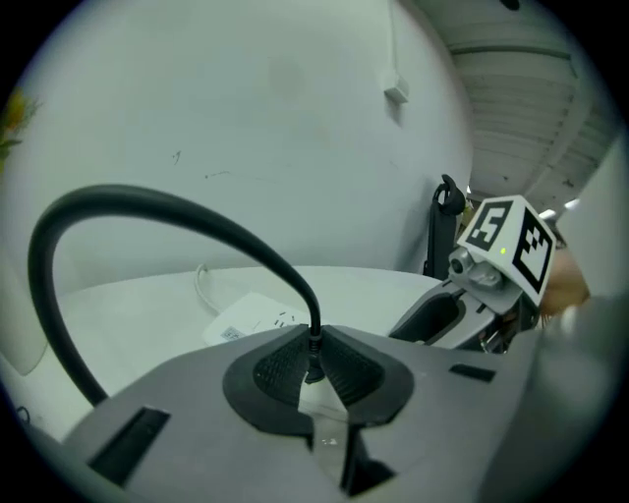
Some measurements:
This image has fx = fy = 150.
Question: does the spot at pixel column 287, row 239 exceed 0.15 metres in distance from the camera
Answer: Yes

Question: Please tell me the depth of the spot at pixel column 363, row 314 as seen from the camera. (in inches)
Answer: ~9.7 inches

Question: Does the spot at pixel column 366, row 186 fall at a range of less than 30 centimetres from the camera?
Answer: No

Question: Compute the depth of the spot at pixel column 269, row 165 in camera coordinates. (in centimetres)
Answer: ~27.2 centimetres

